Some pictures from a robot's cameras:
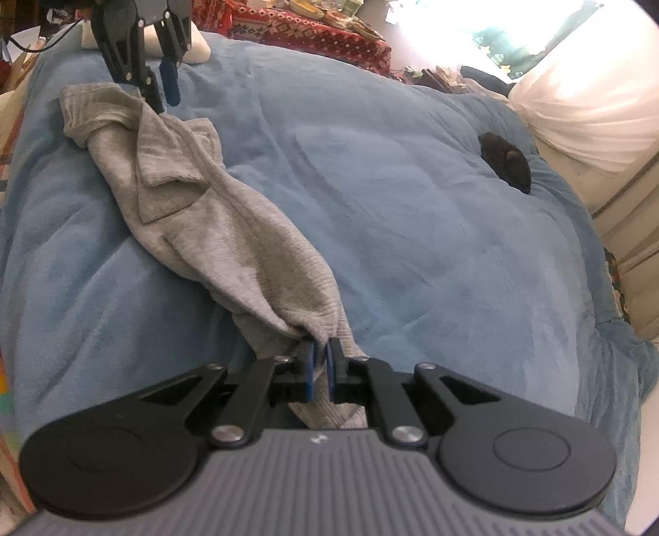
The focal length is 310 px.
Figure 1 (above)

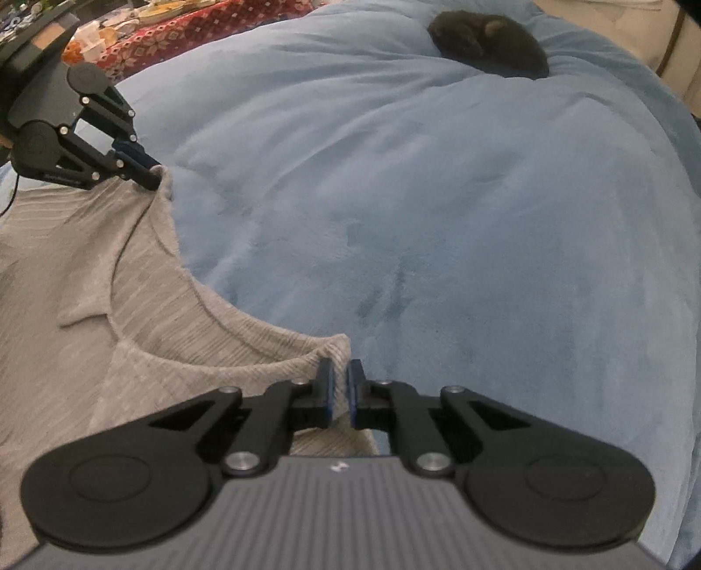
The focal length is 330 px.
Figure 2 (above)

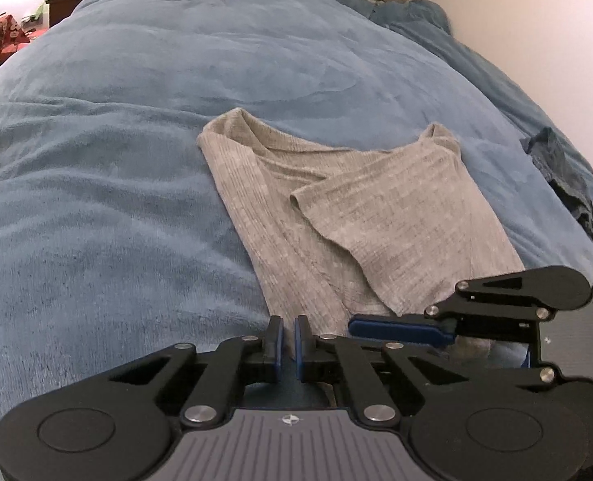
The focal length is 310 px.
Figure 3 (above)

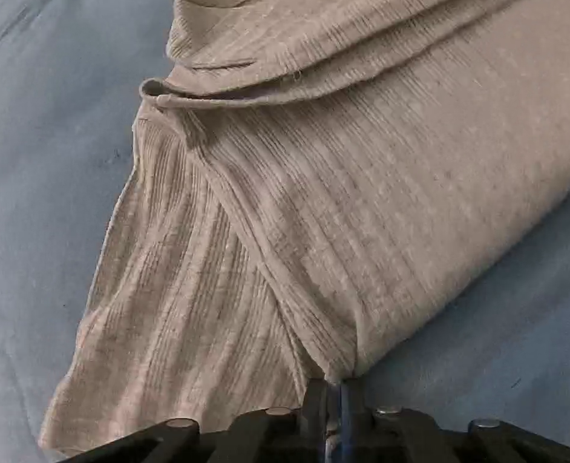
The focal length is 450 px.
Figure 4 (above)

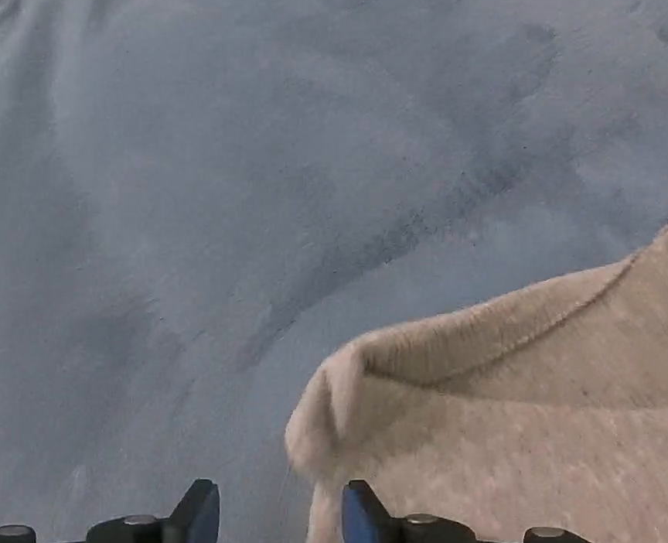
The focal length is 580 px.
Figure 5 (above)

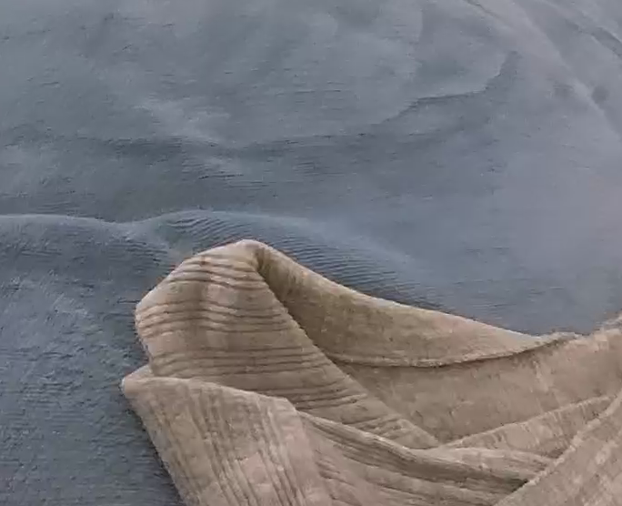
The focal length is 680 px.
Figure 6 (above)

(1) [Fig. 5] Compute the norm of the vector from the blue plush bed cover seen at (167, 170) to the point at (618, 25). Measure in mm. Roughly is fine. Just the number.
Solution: 235
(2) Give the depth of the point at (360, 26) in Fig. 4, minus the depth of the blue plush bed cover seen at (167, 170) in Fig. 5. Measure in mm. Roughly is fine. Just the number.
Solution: -62
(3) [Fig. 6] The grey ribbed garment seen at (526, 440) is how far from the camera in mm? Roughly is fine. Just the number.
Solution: 169
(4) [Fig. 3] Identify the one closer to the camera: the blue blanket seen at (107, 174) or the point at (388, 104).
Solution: blue blanket seen at (107, 174)
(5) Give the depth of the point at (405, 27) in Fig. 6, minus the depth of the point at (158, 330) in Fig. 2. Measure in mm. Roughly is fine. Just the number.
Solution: 134
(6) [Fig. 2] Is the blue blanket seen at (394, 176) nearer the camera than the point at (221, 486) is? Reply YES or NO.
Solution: NO.
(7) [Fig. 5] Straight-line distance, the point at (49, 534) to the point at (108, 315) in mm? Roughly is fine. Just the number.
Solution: 83
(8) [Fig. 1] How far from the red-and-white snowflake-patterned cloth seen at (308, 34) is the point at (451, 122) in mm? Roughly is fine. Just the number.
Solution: 804
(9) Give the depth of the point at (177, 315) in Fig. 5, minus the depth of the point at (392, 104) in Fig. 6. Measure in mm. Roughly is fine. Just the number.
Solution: -63
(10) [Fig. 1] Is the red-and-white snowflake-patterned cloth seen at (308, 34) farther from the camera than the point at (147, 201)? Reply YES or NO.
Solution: YES.
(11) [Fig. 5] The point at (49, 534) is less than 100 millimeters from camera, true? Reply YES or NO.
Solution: NO.
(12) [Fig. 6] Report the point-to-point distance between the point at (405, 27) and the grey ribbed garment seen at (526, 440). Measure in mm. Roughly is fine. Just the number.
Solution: 212
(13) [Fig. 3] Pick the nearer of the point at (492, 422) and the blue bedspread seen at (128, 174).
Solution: point at (492, 422)
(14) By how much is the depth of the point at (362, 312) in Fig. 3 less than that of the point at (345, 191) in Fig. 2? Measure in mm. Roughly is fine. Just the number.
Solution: 67
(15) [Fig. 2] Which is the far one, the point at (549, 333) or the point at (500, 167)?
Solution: point at (500, 167)
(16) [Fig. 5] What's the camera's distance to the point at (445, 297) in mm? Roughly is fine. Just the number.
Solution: 202
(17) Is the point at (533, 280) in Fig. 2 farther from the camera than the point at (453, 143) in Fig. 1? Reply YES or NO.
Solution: NO.
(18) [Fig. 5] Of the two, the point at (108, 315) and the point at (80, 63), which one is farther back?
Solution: point at (80, 63)
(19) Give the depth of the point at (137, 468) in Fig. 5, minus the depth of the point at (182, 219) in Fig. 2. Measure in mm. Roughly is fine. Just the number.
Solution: -57
